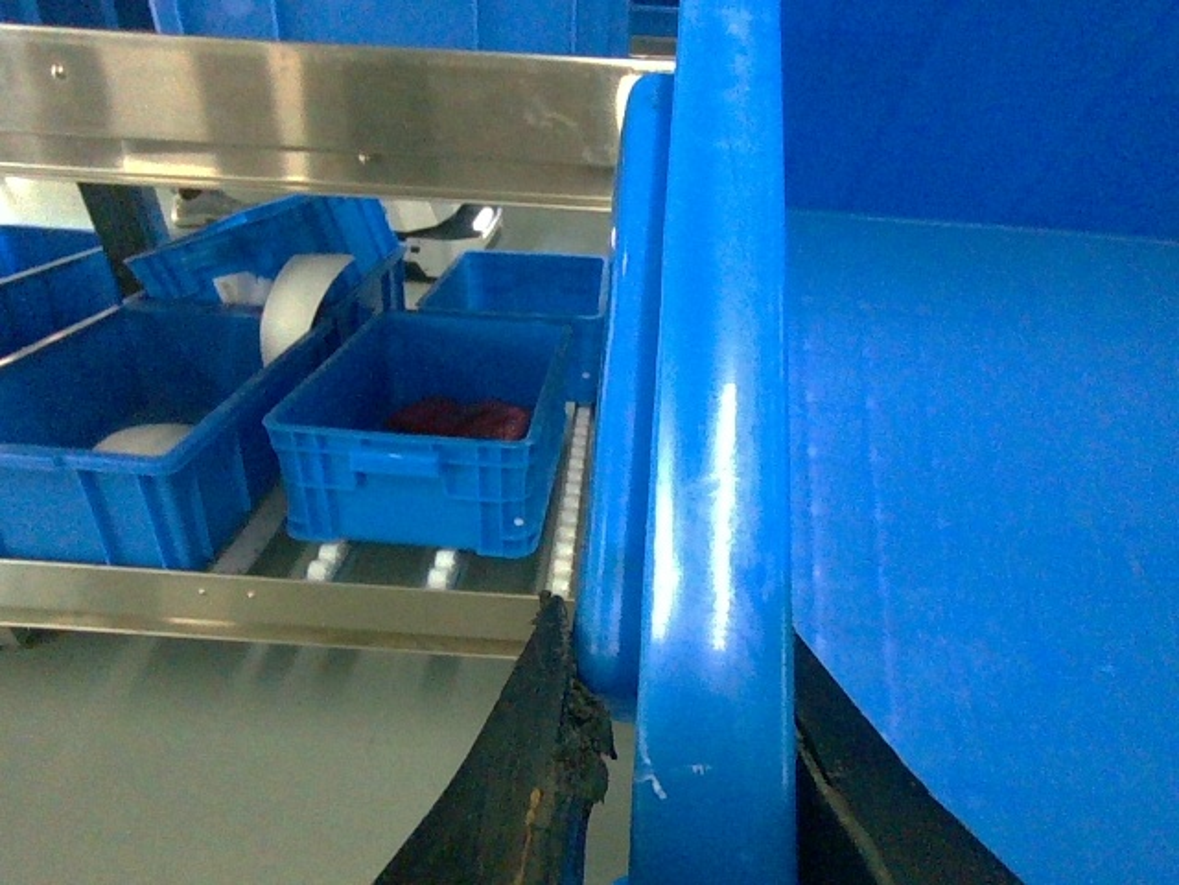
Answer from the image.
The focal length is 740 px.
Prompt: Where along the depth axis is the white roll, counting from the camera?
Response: 46.1 in

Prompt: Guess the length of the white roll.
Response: 7.4 in

